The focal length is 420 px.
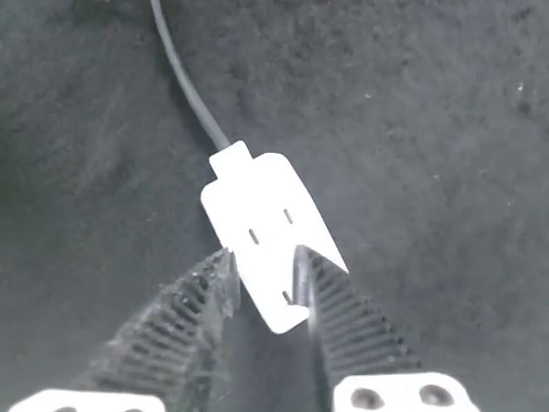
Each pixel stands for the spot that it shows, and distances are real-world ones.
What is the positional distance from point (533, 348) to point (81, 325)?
0.522 feet

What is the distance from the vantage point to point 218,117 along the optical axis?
12.8 cm

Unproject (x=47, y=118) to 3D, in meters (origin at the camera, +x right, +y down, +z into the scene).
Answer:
(-0.066, -0.025, 0.122)

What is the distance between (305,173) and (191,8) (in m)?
0.06

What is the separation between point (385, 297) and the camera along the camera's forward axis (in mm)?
145

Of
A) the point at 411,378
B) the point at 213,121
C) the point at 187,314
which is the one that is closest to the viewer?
the point at 411,378

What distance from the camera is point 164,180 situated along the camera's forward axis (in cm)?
12.9

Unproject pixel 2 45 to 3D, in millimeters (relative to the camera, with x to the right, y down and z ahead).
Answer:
(-76, -45, 118)

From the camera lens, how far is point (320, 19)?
0.417 feet

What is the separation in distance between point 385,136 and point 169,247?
7.8 cm

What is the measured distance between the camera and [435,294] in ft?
0.48

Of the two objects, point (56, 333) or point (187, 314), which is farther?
point (56, 333)

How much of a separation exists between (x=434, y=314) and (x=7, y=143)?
0.15m

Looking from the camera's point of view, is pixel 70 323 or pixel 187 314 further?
pixel 70 323

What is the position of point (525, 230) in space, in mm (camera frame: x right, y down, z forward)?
(87, 8, 147)

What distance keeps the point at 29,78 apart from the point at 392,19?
0.11 metres

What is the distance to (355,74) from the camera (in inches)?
5.16

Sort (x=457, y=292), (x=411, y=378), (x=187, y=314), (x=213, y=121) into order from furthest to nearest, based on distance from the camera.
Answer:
(x=457, y=292)
(x=213, y=121)
(x=187, y=314)
(x=411, y=378)

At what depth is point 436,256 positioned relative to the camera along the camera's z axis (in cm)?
14.5

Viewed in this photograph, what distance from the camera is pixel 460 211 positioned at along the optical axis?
0.14 meters

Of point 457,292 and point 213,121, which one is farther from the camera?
point 457,292

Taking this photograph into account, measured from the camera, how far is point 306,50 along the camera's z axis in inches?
5.04
